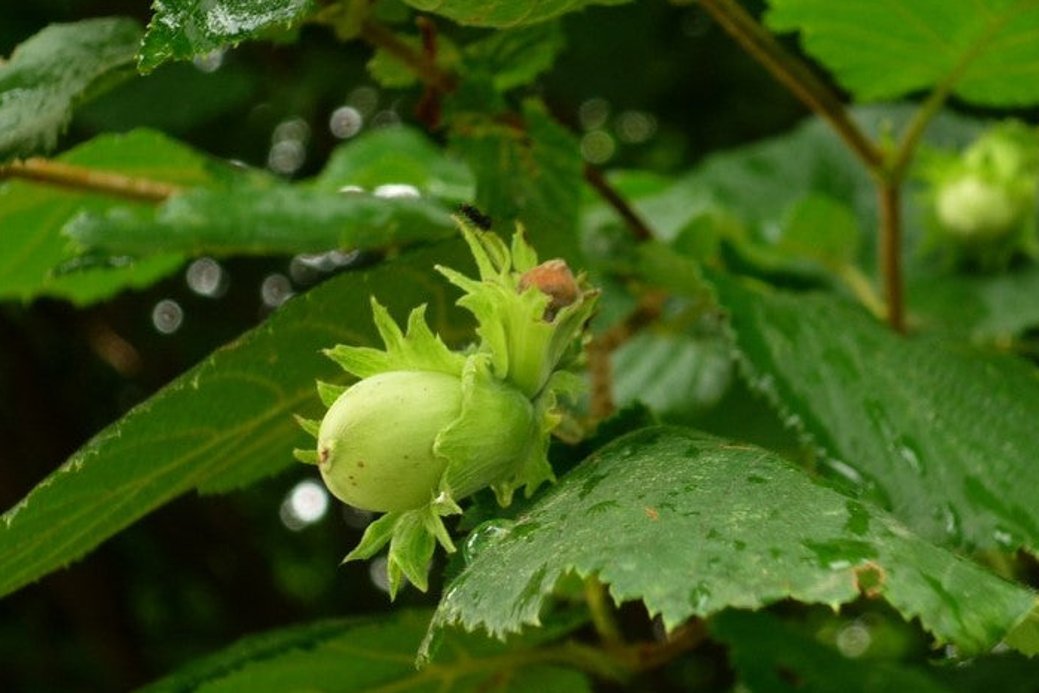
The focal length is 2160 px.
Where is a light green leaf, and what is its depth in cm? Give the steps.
Location: (715, 545)
Edges: (474, 531), (1027, 594)
Size in pixels = √((1027 - 474)² + (594 - 531)²) = 557 px
True size ≈ 5.6 cm
Depth = focal length · true size / size in pixels = 2160 · 5.6 / 557 = 21.7 cm
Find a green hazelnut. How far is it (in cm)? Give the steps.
Location: (387, 439)
Edges: (342, 500), (439, 372)
Size in pixels = √((439 - 342)² + (500 - 372)²) = 161 px
True size ≈ 1.7 cm
Depth = focal length · true size / size in pixels = 2160 · 1.7 / 161 = 22.8 cm
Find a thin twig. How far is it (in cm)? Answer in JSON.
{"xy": [76, 179], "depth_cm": 33.8}
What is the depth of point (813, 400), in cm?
28.7
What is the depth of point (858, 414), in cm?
29.1
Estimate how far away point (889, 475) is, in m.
0.283
